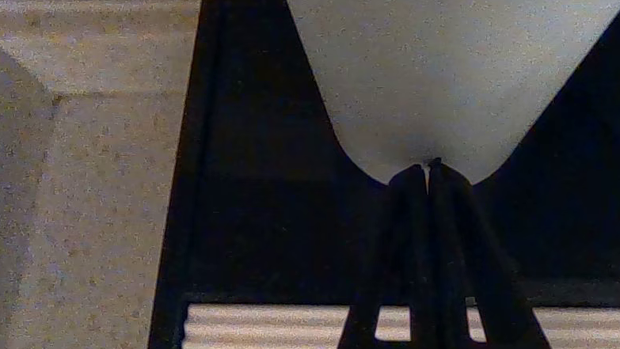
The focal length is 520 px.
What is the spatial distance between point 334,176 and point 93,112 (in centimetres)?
14.9

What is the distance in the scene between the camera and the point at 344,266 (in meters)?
0.153

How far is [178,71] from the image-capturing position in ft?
0.813

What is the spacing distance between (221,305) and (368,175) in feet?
0.194

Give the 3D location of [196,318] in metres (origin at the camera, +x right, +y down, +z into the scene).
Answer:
(-0.033, 0.042, 0.154)

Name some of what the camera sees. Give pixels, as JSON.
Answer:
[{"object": "pale sachet", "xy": [462, 35]}]

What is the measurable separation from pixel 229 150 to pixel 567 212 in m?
0.110

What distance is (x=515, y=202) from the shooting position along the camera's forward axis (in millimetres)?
152

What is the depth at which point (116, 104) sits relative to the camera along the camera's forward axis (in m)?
0.262

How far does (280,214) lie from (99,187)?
118mm

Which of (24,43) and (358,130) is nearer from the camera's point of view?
(358,130)

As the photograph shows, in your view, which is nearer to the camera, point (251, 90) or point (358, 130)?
point (358, 130)

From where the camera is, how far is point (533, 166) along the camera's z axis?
0.510 ft

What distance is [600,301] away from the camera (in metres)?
0.136

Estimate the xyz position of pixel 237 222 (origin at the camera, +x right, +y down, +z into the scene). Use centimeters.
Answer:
(-2.2, 1.5, 16.3)

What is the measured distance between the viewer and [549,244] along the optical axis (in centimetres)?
14.5

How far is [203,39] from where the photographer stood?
193mm
